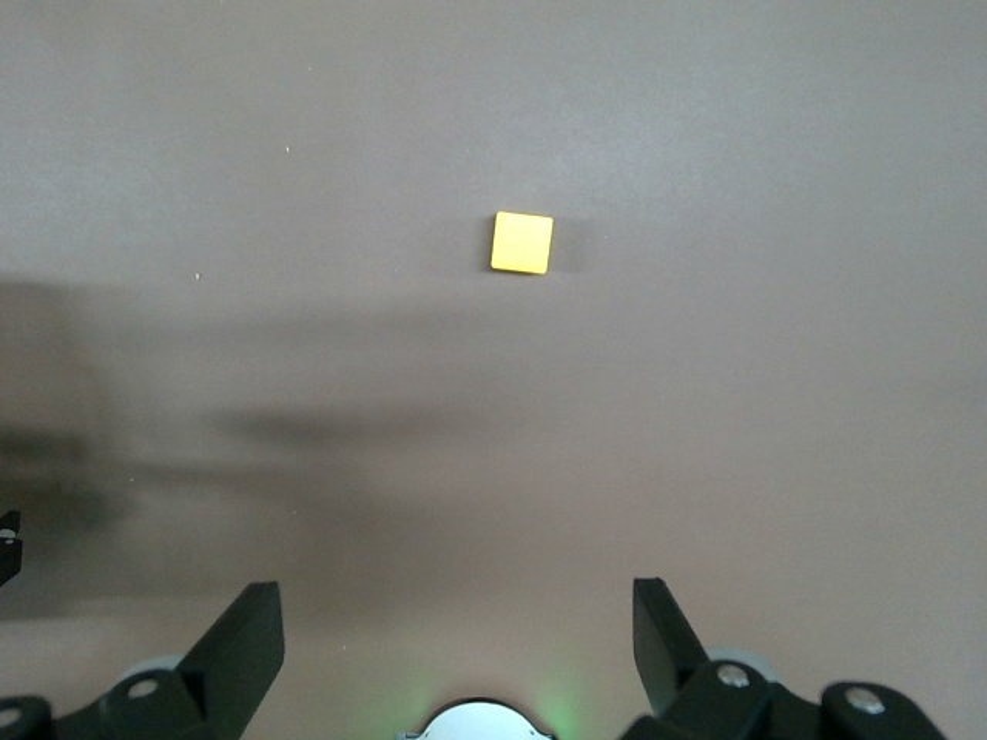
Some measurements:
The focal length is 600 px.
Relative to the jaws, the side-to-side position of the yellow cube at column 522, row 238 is 1.4in right.
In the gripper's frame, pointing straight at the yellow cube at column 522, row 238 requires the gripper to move up.
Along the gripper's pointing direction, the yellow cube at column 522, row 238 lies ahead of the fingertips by 15.3in.
